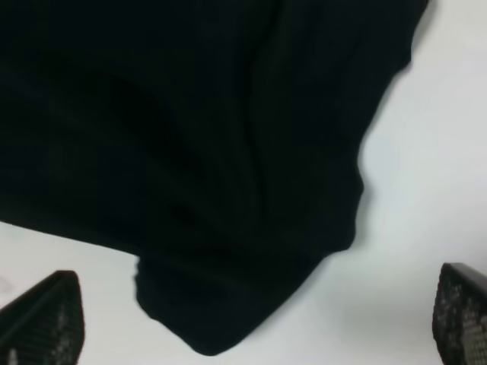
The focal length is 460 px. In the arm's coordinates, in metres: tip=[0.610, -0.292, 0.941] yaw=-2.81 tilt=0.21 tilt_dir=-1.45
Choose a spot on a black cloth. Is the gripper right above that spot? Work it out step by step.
Black cloth: pixel (179, 134)
Spot straight below the gripper: (227, 178)
Gap right in the picture ≈ -0.029 m
Gap up in the picture ≈ 0.026 m
Picture right, in the arm's axes = (cos(yaw), sin(yaw)) = (cos(-2.81), sin(-2.81)) = (-0.946, -0.326)
Picture up, in the arm's axes = (-sin(yaw), cos(yaw)) = (0.326, -0.946)
Move = gap right × picture right + gap up × picture up = -0.029 × (-0.946, -0.326) + 0.026 × (0.326, -0.946) = (0.036, -0.015) m
Goal = tip + move = (0.610, -0.292) + (0.036, -0.015) = (0.646, -0.307) m
Length of the move = √(0.036² + (-0.015)²) = 0.039 m
Lined up (within 0.02 m)? 0.039 ≥ 0.02, so no
